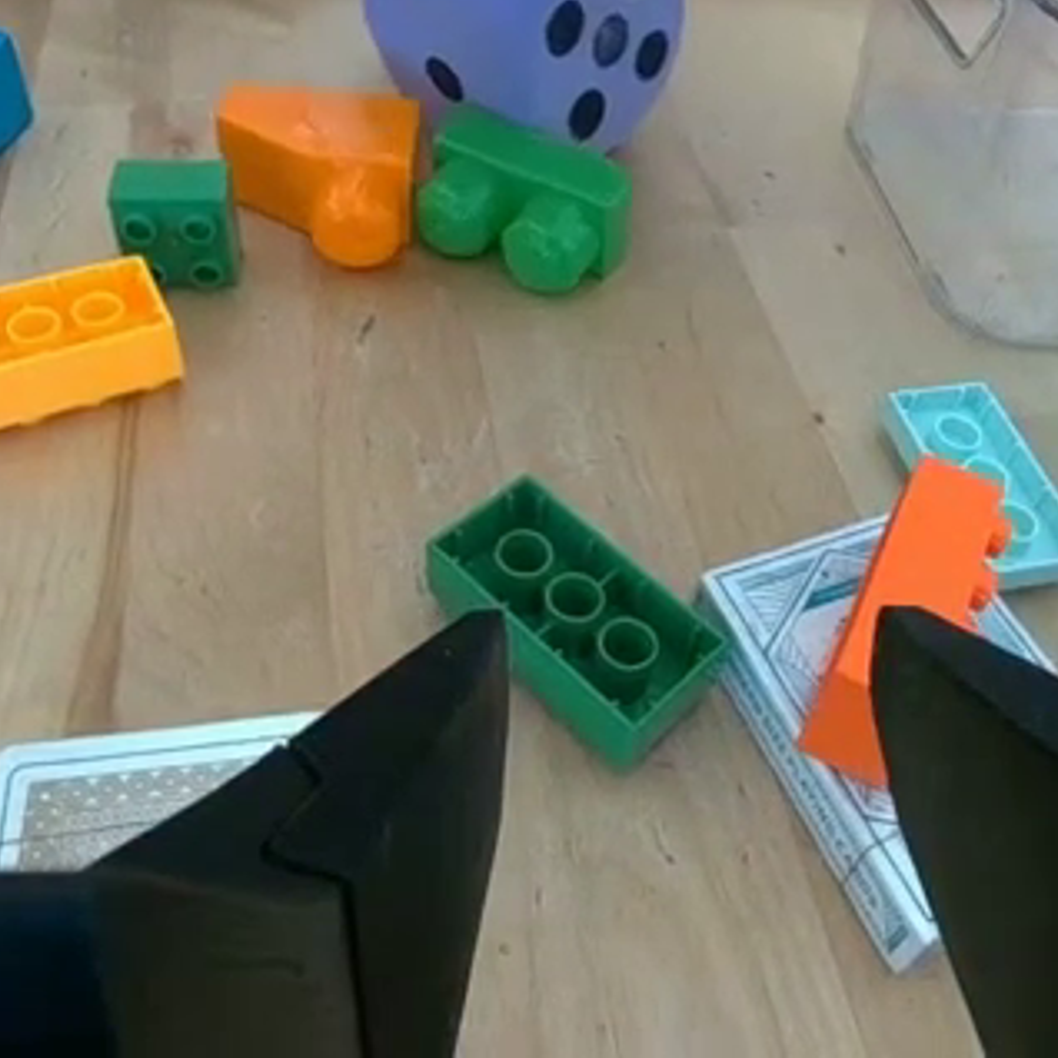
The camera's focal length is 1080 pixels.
the spot where the orange brick seen at (317, 144) is: what camera-relative move (left/right, up/down, forward/back) gets the dark green brick seen at (168, 197) there? Give it in cm. A rough figure will do. Use signs: + is right and up and forward. Answer in JSON. Answer: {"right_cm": 4, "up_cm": 2, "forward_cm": 3}
Does the dark green brick seen at (168, 197) exceed the width that fits between gripper fingers opened to 2 cm? Answer in JSON. Answer: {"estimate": true}
